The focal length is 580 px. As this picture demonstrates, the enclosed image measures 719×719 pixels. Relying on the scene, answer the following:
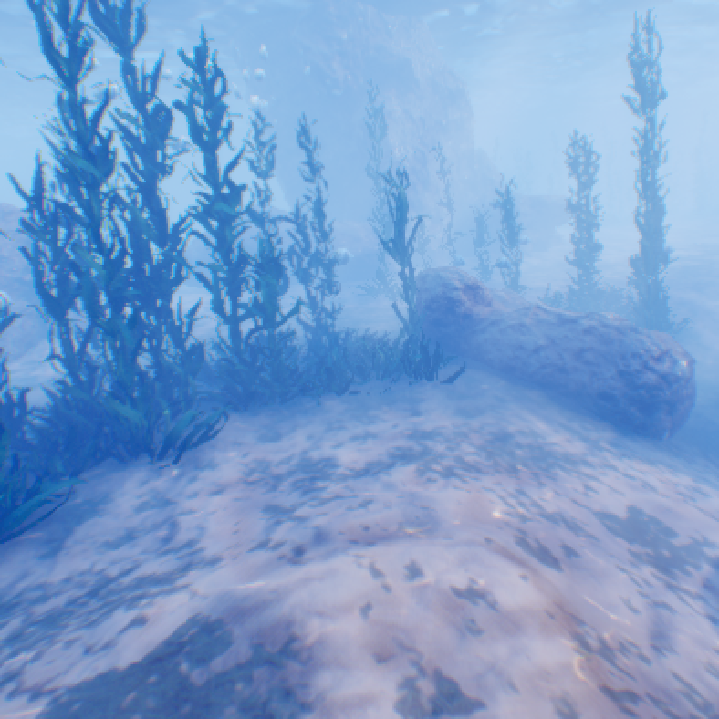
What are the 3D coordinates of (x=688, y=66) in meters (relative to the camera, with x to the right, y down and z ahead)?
(28.73, -25.53, 45.42)

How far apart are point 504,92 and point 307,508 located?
2190 inches

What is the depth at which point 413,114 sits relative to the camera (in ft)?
90.0

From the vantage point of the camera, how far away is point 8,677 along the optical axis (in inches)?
170

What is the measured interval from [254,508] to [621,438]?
6320 millimetres

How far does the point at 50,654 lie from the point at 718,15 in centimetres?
4170

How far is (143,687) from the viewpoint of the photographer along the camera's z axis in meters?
3.64

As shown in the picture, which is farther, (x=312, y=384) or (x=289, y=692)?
(x=312, y=384)

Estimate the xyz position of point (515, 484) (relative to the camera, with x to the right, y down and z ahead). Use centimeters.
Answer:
(186, 141, 695)

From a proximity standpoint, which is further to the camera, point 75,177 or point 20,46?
point 20,46

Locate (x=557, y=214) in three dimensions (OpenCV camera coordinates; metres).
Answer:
(10.73, -7.91, 29.79)

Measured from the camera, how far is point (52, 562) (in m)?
6.77

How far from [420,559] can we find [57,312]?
7.14 m

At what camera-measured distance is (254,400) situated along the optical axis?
10944 millimetres

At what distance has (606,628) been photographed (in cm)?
447

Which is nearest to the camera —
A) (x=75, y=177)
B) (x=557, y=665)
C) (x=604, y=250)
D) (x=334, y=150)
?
(x=557, y=665)

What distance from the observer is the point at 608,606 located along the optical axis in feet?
16.1

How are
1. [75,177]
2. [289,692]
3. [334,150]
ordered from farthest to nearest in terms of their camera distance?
1. [334,150]
2. [75,177]
3. [289,692]

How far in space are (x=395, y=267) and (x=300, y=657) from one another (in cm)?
2447

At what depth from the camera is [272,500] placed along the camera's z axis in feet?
23.2

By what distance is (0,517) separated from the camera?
25.2 feet

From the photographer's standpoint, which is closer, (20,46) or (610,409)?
(610,409)

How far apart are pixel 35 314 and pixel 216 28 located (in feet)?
60.9
